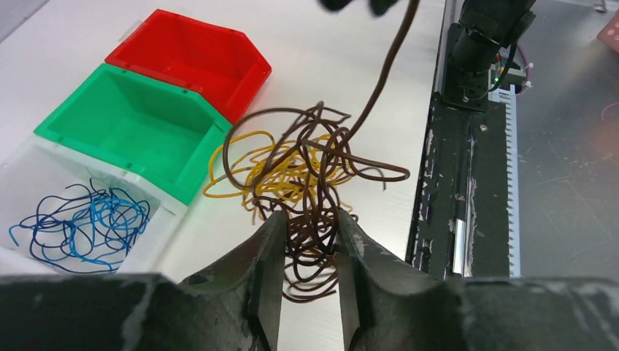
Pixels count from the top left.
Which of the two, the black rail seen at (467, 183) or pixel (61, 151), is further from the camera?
the black rail seen at (467, 183)

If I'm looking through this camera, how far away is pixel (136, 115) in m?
0.455 m

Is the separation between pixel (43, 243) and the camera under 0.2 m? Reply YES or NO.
NO

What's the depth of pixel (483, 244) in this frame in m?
0.384 m

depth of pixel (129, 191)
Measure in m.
0.360 m

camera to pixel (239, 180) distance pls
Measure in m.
0.416 m

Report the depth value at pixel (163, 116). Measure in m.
0.442 m

